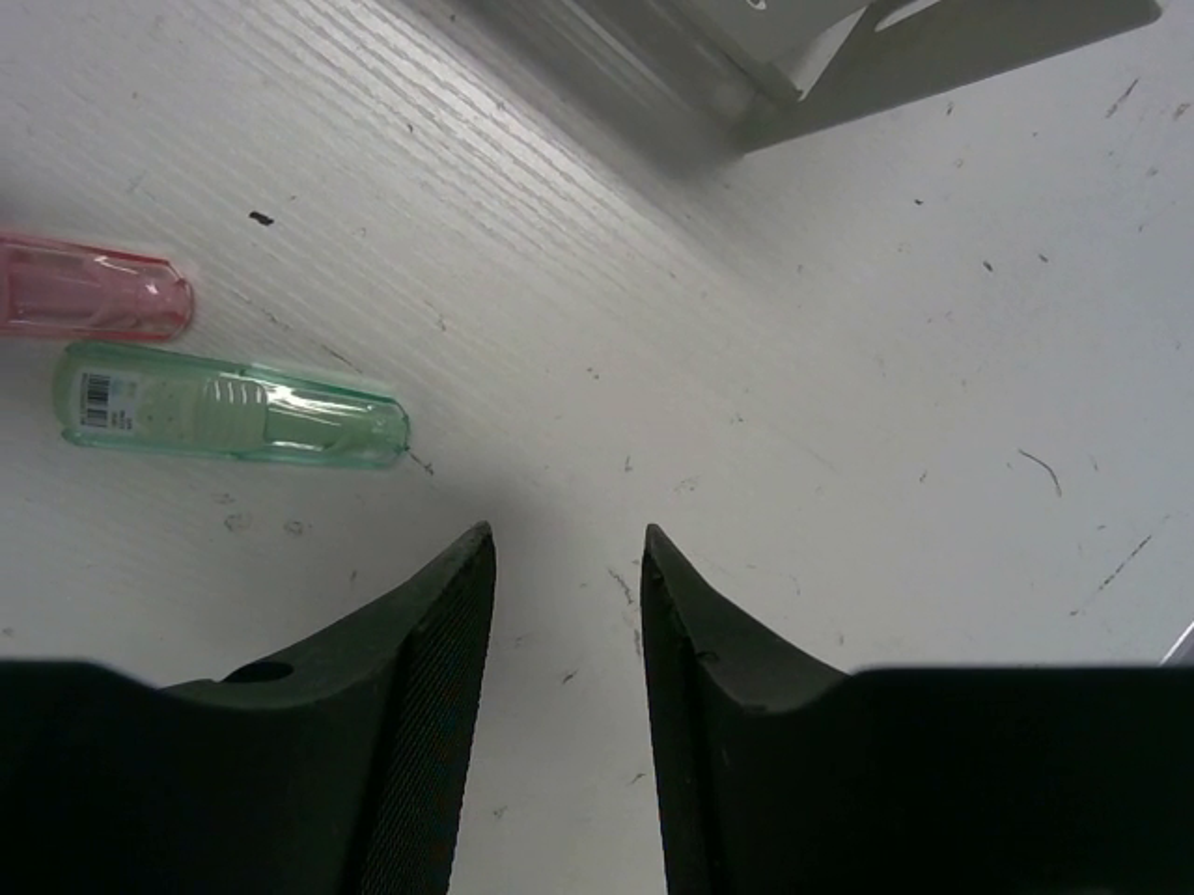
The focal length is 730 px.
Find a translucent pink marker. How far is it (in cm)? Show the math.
Location: (64, 289)
Endpoints: (91, 337), (99, 248)
Size in the image = √((99 - 91)² + (337 - 248)²) = 89 px
Real size ≈ 2.2 cm
Depth = focal length × real size / size in the image = 730 × 2.2 / 89 = 18.0 cm
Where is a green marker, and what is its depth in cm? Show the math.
Location: (122, 396)
Endpoints: (226, 458), (235, 365)
Size in the image = √((235 - 226)² + (458 - 365)²) = 93 px
Real size ≈ 2.5 cm
Depth = focal length × real size / size in the image = 730 × 2.5 / 93 = 19.6 cm
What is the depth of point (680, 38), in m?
0.20
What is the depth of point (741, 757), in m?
0.05
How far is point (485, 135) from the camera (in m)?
0.20
